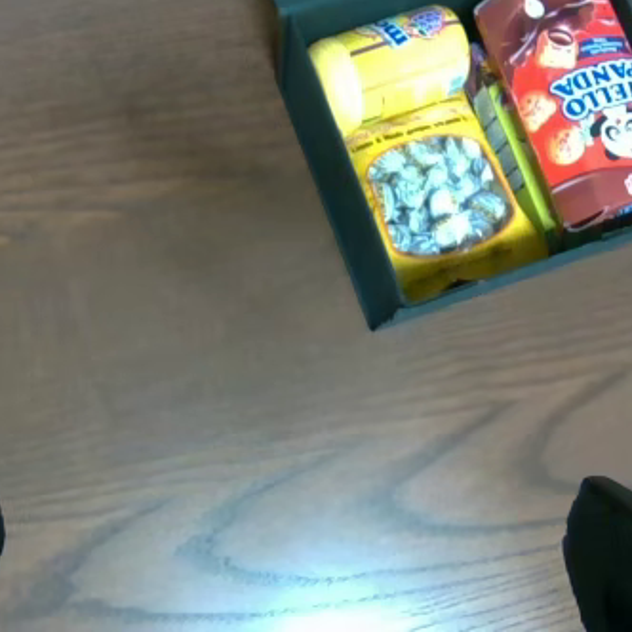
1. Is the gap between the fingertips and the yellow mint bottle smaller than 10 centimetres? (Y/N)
N
